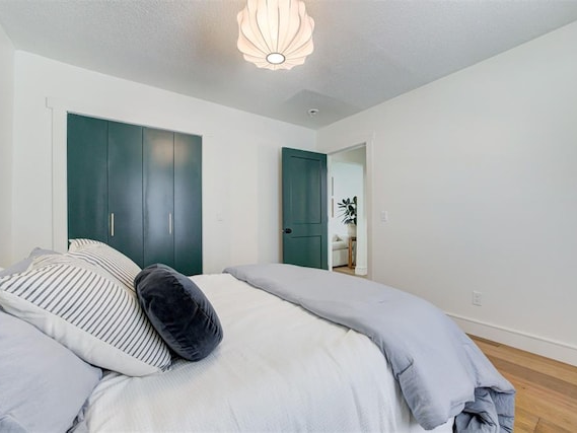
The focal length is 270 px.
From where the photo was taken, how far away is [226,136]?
11.0 ft

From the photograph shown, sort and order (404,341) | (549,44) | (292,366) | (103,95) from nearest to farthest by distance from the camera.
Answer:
(292,366) → (404,341) → (549,44) → (103,95)

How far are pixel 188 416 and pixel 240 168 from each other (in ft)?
10.1

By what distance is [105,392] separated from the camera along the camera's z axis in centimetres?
70

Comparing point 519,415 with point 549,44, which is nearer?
point 519,415

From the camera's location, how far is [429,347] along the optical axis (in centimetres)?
104

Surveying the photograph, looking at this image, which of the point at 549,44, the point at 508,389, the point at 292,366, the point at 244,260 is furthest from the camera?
the point at 244,260

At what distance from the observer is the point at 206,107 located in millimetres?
3201

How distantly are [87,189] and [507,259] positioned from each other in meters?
3.78

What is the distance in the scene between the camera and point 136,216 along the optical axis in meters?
2.73

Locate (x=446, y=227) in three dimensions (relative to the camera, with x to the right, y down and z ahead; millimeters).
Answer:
(1560, 109, 2650)

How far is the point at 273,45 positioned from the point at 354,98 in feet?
5.96

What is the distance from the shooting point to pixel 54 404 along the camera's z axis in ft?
1.82

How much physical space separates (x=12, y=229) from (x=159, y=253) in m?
1.16

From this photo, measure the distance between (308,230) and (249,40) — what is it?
2.71 metres

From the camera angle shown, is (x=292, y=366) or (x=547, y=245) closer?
(x=292, y=366)

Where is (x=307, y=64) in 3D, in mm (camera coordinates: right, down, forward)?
(171, -1358, 2389)

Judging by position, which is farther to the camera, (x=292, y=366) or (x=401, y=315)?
(x=401, y=315)

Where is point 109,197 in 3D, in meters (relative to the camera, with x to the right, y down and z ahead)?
(-1.74, -0.19, 2.59)

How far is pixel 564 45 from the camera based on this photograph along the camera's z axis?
199 cm

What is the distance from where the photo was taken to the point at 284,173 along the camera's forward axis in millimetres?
3673

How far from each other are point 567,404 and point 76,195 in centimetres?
385

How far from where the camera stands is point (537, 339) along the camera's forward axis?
2.08m
